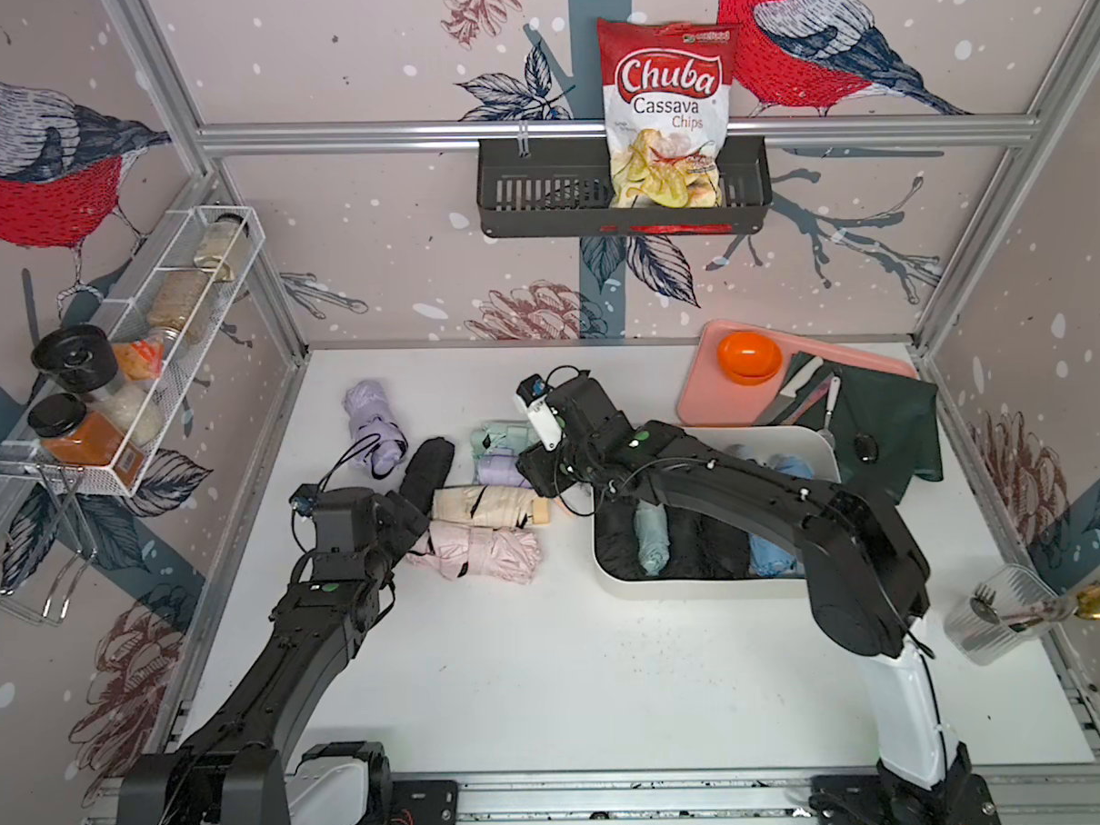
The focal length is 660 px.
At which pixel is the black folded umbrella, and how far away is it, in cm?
(690, 532), 92.4 cm
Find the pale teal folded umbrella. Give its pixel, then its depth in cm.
(655, 545), 89.6 cm
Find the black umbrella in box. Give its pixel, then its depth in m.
(615, 521), 0.926 m
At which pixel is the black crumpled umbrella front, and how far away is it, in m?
(725, 544), 0.911 m
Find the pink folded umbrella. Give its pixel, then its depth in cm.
(458, 551), 90.8 cm
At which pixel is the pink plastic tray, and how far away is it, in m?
(734, 372), 1.128 m
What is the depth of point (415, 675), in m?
0.861
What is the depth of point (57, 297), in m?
0.736
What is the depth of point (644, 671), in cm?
85.3
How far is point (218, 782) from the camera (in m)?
0.439
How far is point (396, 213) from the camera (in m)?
1.087
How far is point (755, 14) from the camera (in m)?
0.865
